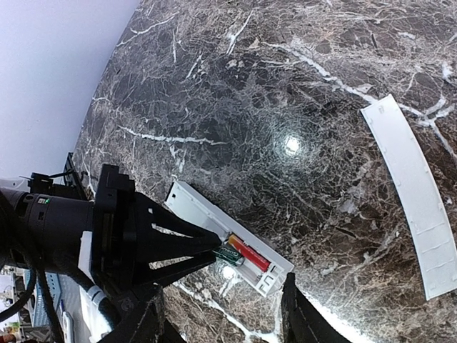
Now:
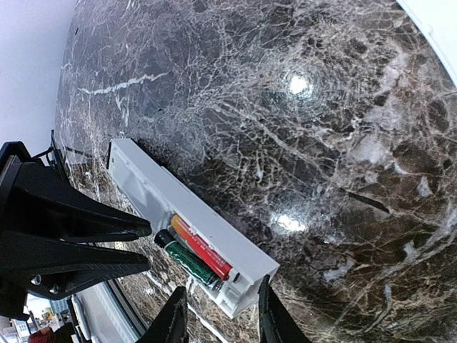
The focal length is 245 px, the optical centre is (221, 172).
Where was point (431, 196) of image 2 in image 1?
[377, 229]
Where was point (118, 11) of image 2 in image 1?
[177, 75]
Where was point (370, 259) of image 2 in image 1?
[346, 262]
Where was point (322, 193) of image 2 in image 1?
[322, 227]
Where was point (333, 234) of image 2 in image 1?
[327, 249]
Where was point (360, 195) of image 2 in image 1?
[341, 229]
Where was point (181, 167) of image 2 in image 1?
[231, 208]
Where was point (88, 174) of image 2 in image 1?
hidden
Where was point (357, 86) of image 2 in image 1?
[345, 175]
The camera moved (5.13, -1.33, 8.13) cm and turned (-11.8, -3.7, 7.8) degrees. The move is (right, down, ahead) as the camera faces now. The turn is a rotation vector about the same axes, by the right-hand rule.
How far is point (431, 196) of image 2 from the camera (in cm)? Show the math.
In image 1: (377, 229)
Lens distortion: too large to triangulate
Depth by eye ≈ 6.2 cm
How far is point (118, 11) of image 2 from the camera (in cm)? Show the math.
In image 1: (177, 75)
Lens distortion: too large to triangulate
Depth by eye ≈ 22.3 cm
